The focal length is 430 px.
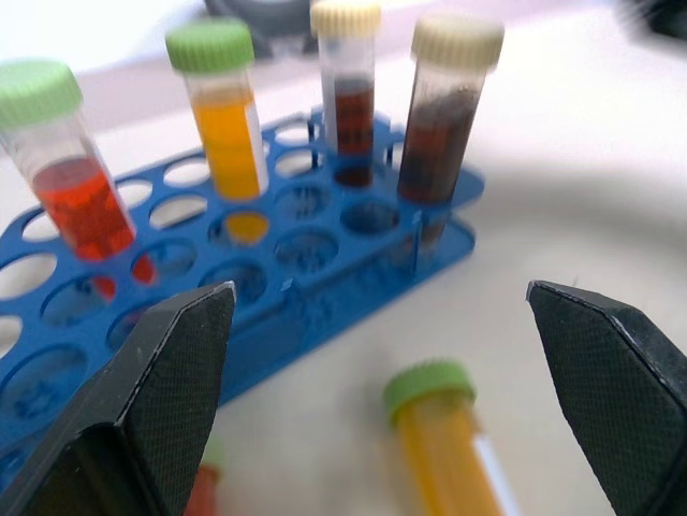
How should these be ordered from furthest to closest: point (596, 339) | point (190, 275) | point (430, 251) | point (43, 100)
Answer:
point (430, 251)
point (190, 275)
point (43, 100)
point (596, 339)

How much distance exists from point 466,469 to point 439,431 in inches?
0.56

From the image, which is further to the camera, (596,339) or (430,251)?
(430,251)

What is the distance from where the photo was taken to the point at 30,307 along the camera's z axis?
0.549 feet

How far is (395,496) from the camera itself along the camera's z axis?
152 mm

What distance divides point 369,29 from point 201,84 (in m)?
0.086

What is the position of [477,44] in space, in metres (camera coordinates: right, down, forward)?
(0.048, -0.078, 0.153)

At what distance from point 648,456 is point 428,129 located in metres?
0.146

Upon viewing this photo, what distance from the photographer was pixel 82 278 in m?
0.181

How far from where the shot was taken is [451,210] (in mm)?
206

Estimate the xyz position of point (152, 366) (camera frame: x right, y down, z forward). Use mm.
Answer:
(-28, 16, 63)

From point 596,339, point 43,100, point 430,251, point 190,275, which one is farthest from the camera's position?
point 430,251

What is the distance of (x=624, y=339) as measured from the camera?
0.226 feet

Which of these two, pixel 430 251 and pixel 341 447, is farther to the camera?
pixel 430 251

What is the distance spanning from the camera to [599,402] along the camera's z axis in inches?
2.96

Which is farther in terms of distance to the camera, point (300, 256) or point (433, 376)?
point (300, 256)

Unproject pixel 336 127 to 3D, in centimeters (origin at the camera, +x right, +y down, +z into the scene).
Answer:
(-0.4, -7.3, 23.4)

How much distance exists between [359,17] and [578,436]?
0.191 meters

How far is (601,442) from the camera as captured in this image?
2.94 inches

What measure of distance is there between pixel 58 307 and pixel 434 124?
6.84 inches

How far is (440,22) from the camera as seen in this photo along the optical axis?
161 mm

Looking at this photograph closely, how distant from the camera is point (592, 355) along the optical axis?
0.253 feet

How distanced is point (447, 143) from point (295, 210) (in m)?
0.081
